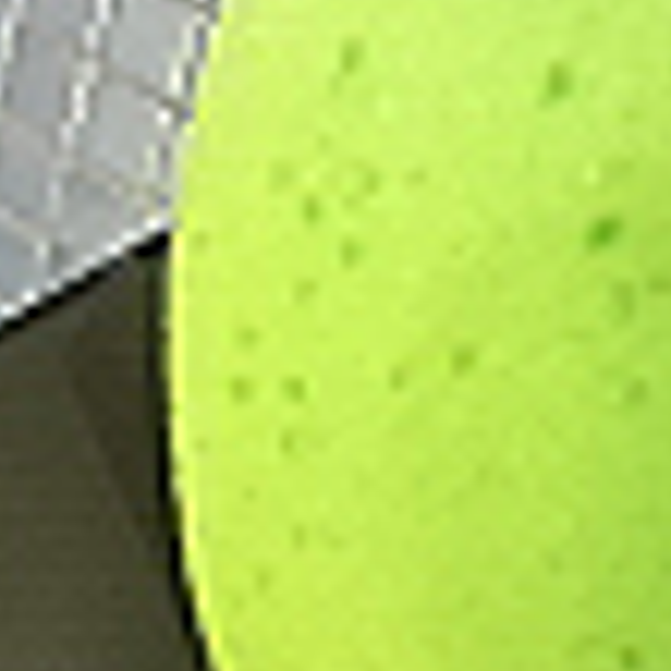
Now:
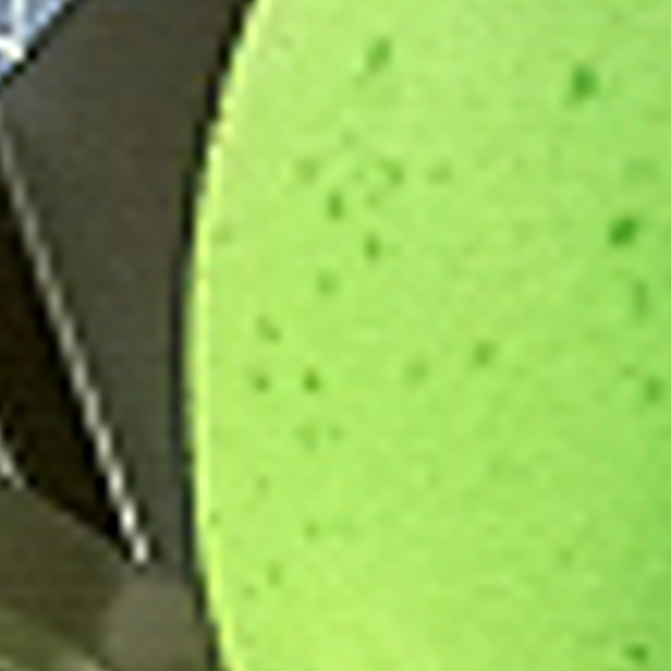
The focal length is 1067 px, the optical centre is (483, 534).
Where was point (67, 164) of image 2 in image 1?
out of view
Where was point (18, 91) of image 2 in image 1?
out of view
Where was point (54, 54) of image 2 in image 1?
out of view
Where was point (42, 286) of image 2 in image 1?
out of view
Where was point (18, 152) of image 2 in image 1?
out of view
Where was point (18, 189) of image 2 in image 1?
out of view
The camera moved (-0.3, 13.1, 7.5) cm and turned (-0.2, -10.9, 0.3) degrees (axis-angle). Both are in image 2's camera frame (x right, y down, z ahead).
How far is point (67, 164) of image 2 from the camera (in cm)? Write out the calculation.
Match in image 1: out of view, so can't triangulate
Estimated depth ~ 37.2 cm
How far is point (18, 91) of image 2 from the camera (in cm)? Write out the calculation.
Match in image 1: out of view, so can't triangulate
Estimated depth ~ 38.1 cm
